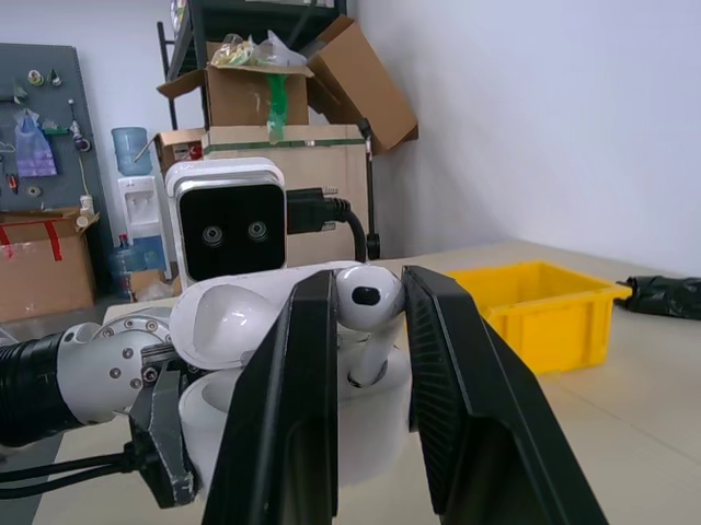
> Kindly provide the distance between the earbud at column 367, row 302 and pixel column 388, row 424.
32 mm.
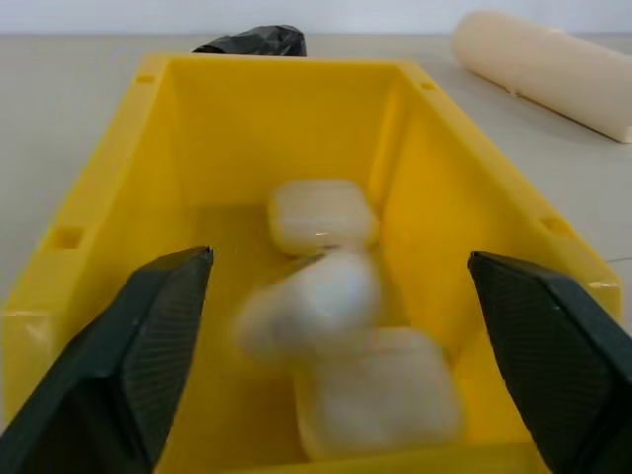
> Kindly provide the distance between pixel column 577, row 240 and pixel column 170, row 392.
104 mm.
